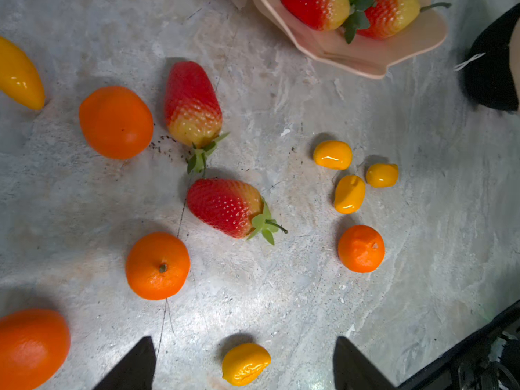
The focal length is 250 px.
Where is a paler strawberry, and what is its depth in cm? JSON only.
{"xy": [191, 106], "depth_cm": 16.4}
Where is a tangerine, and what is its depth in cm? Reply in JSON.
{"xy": [157, 268], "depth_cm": 15.7}
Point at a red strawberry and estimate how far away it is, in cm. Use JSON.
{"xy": [226, 202], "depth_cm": 17.7}
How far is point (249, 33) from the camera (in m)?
0.214
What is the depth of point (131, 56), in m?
0.179
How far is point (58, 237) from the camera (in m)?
0.162
